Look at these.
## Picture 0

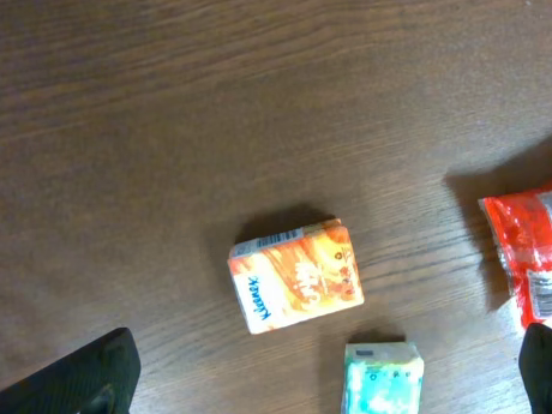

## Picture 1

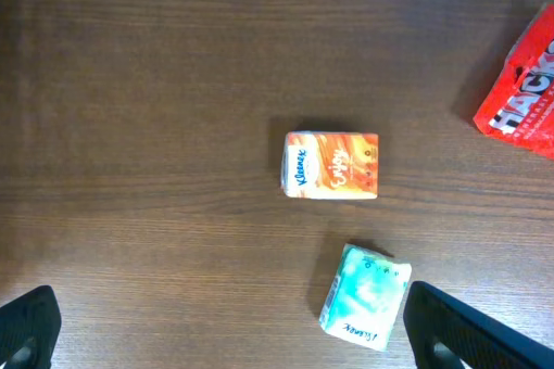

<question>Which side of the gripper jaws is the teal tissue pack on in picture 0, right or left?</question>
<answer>right</answer>
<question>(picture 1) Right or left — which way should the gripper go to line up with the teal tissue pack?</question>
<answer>right</answer>
